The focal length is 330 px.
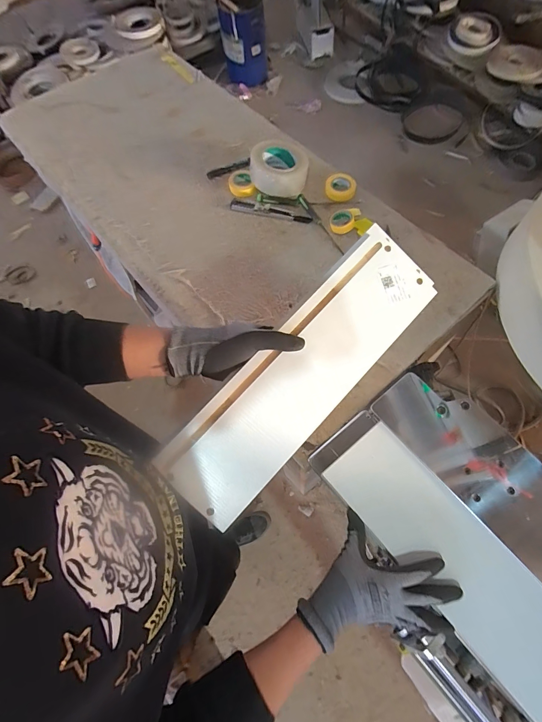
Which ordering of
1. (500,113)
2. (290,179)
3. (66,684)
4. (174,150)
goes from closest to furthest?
(66,684) < (290,179) < (174,150) < (500,113)

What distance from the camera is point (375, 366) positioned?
0.570m

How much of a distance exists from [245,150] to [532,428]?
1534mm

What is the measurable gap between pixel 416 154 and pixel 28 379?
240.1 centimetres

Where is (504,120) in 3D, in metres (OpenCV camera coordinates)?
(1.409, -1.410, 2.047)

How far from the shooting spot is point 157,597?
0.878ft

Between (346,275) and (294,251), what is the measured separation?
27.5cm

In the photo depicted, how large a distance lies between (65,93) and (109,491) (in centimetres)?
113.2

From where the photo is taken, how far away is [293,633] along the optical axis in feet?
1.250

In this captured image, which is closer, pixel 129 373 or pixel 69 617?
pixel 69 617

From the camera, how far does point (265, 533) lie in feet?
4.338

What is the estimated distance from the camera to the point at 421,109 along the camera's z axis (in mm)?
2205

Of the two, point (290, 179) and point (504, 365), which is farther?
point (504, 365)

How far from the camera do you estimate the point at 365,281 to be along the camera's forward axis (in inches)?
18.82

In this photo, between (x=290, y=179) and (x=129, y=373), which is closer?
(x=129, y=373)

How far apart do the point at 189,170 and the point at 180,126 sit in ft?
0.525

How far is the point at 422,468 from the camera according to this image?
48.4 centimetres

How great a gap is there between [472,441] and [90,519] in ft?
2.713

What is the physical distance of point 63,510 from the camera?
0.232m

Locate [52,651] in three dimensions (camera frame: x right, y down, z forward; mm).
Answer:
(-121, 163, 177)

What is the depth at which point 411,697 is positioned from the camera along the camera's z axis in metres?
1.005

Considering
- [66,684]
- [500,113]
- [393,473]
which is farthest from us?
[500,113]

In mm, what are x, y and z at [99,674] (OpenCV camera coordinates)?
(-104, 193, 190)
